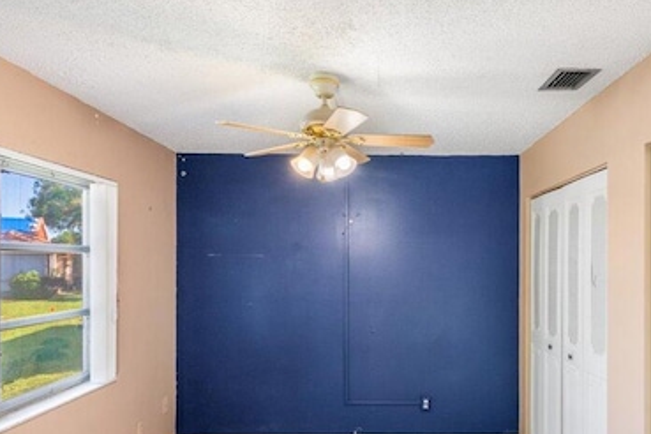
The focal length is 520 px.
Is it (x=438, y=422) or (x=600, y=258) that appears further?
(x=438, y=422)

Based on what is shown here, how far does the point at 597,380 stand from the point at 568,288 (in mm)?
698

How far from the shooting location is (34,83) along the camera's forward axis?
300 centimetres

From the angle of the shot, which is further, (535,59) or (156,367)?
(156,367)

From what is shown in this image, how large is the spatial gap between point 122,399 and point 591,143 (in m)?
3.62

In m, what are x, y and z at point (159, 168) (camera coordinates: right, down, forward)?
(-1.35, -0.40, 4.65)

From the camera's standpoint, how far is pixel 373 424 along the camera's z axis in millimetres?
4643

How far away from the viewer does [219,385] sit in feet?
15.9

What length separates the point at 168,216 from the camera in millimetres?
4819

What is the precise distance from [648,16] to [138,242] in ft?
12.0

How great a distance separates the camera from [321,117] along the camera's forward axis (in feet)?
8.88

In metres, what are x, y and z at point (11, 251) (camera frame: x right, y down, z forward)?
(-1.65, 0.19, 3.05)

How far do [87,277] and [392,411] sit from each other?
271 centimetres

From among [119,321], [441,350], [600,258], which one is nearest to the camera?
[600,258]

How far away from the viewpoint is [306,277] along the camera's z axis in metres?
4.83

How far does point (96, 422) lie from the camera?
355 cm

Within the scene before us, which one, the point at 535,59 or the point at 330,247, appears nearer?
the point at 535,59

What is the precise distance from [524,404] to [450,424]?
69 cm

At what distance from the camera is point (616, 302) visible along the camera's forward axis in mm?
2608

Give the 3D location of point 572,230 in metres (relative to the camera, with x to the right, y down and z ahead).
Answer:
(1.70, 0.09, 3.38)

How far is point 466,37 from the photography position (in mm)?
2204

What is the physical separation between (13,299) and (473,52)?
273 cm

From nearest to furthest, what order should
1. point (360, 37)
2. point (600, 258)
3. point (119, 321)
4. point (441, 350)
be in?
1. point (360, 37)
2. point (600, 258)
3. point (119, 321)
4. point (441, 350)
